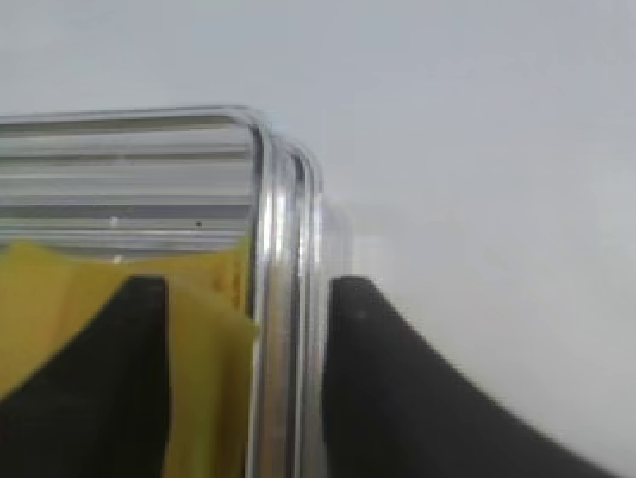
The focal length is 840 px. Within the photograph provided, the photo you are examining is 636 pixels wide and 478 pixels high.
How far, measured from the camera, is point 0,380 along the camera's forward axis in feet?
0.614

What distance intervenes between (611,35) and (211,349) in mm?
115

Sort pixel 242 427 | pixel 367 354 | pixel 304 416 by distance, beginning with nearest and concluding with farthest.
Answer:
pixel 367 354 → pixel 242 427 → pixel 304 416

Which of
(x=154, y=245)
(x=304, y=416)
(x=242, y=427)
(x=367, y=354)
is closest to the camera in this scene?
(x=367, y=354)

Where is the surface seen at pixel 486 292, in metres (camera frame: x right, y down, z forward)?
(0.037, 0.012, 0.194)

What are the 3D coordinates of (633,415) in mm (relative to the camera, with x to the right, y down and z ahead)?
(64, 35, 183)

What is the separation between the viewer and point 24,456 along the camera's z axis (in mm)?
70

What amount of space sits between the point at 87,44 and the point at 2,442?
180 millimetres

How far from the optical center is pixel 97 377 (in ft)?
0.285

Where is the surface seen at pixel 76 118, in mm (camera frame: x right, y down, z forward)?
(-67, -33, 227)

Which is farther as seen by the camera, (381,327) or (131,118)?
(131,118)

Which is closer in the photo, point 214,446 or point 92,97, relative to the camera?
point 214,446

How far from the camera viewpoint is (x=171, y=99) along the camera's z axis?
0.222 m

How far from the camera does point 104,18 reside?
23.2 centimetres

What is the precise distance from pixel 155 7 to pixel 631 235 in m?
0.134

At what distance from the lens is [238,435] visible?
0.151 meters

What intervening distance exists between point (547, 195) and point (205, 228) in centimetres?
8.1

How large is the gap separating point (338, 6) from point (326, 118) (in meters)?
0.030

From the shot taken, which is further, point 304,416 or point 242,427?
point 304,416

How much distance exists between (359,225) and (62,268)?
7.0cm

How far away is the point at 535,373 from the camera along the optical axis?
0.189 meters

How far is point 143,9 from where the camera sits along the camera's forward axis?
22.9cm

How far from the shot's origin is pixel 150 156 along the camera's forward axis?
8.56 inches
